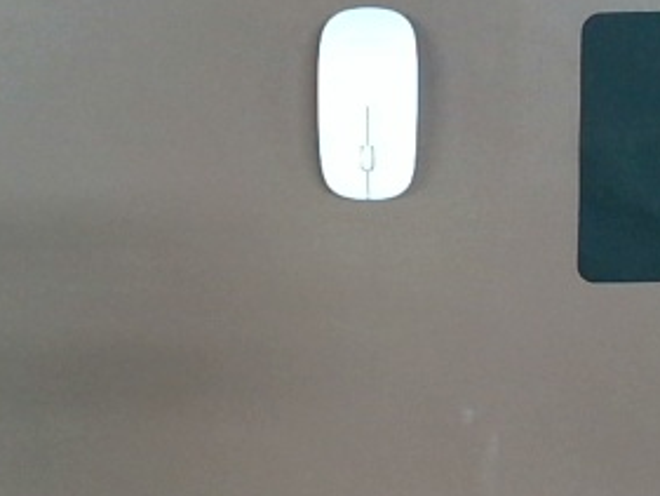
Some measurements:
Input: Can you tell how far the point at (102, 88) is from the camera in centimeters? Digits only.
Output: 55.6
Input: How far is the mouse located at (367, 104) to the point at (200, 360) in centimeters? Digits only.
Output: 19.5
Input: Can you estimate how far the point at (231, 186) is from the point at (308, 24) in centimeters? Digits only.
Output: 10.9
Input: How far does the mouse located at (367, 104) lie from the point of view of this shot in centimeters? Digits only.
Output: 53.5
Input: Has the point at (17, 367) got more than 80 cm of space between it and the camera? Answer yes or no.
Output: No
